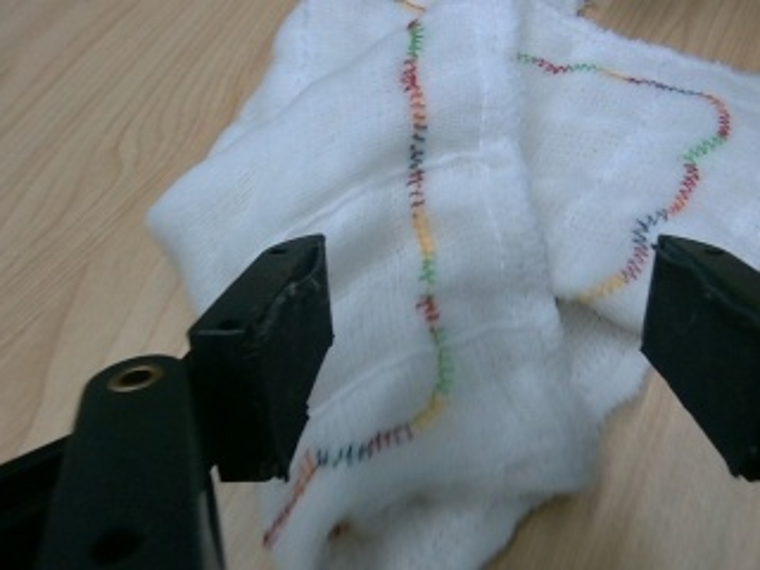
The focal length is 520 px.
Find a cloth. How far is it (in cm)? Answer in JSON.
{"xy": [490, 141], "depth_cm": 14.2}
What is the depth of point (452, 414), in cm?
13.0
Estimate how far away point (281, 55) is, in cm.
18.1
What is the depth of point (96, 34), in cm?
21.3
